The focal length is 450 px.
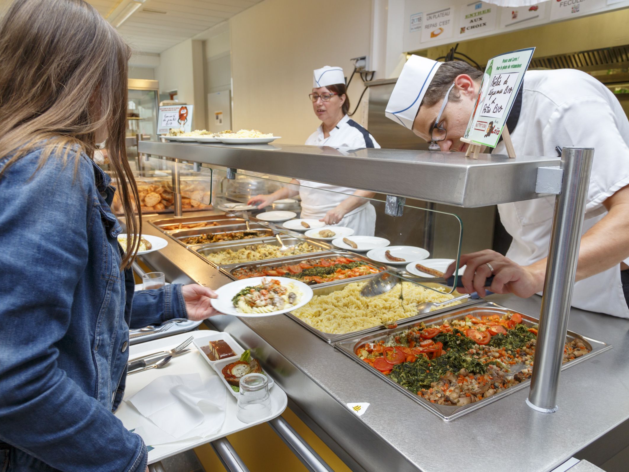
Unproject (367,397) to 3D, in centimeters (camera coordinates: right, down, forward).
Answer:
(14, 41, 114)

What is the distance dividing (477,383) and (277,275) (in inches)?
43.0

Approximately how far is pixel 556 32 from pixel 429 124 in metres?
3.52

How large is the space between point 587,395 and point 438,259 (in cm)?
50

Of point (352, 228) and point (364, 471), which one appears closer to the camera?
point (364, 471)

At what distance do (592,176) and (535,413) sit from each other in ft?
2.31

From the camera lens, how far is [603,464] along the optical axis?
3.38 feet

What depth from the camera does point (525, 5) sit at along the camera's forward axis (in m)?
2.92

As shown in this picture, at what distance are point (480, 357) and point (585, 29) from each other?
3.98 metres

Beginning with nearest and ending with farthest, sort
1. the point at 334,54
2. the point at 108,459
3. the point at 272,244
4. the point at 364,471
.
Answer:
the point at 108,459 < the point at 364,471 < the point at 272,244 < the point at 334,54

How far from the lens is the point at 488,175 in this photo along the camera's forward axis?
775mm

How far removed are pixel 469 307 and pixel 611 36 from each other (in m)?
3.62

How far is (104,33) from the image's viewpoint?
879 millimetres

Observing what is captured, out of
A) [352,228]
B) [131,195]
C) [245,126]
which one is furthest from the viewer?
[245,126]

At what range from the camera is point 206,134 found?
85.8 inches

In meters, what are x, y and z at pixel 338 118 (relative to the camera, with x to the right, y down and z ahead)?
(0.19, -0.94, 3.60)

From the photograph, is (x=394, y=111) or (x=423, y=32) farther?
(x=423, y=32)

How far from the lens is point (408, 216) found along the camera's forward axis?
1213 millimetres

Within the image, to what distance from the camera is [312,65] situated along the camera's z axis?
579 centimetres

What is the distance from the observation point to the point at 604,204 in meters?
1.35

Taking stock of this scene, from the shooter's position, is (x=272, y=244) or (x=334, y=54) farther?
(x=334, y=54)

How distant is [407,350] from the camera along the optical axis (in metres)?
1.44

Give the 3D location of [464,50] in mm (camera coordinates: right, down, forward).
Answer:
(1621, -2003, 4854)
